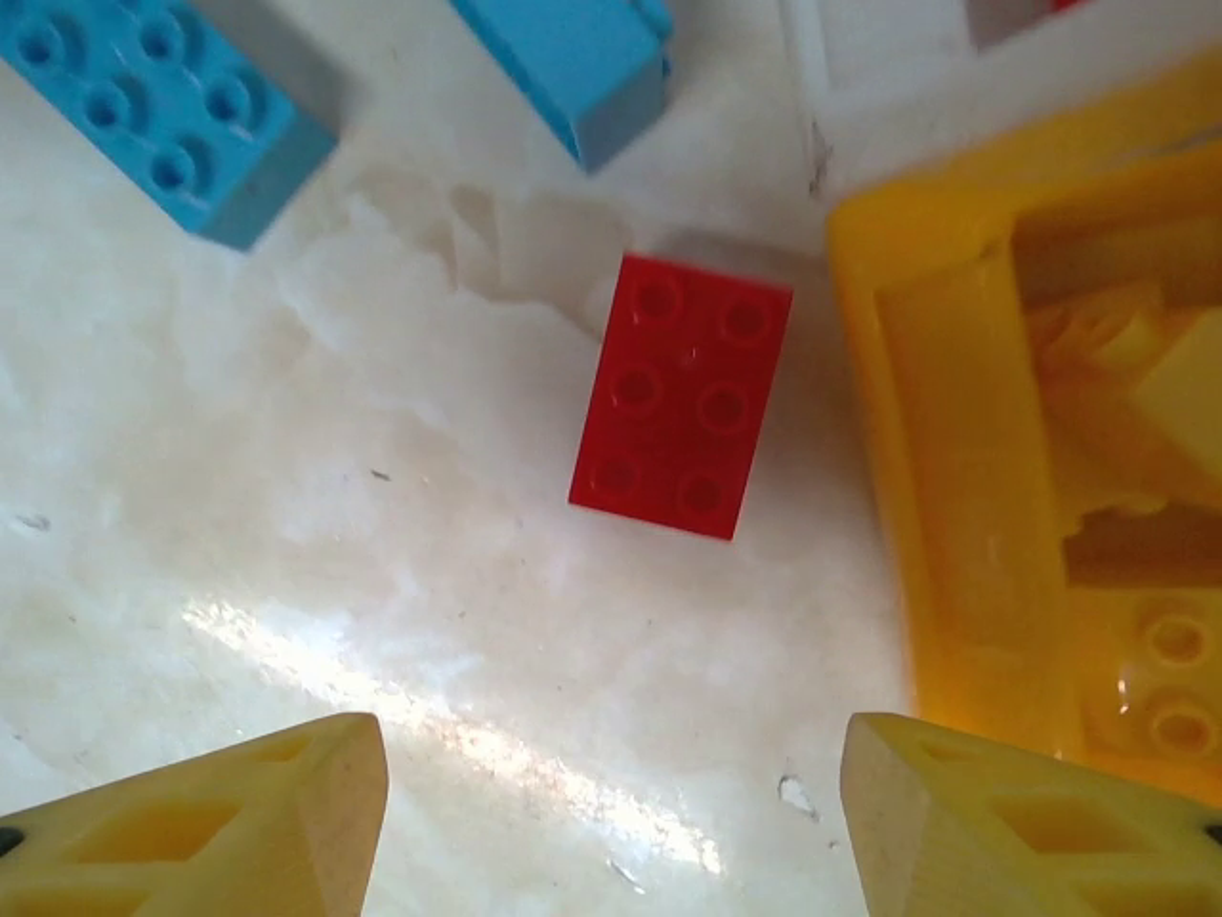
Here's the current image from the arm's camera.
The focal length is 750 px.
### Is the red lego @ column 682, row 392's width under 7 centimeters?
Yes

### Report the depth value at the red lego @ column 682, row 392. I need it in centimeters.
About 13.7 centimeters

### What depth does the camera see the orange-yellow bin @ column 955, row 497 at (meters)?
About 0.117 meters

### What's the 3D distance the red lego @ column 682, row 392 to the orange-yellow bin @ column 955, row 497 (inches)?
About 1.9 inches

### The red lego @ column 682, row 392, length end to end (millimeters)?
About 46 millimeters

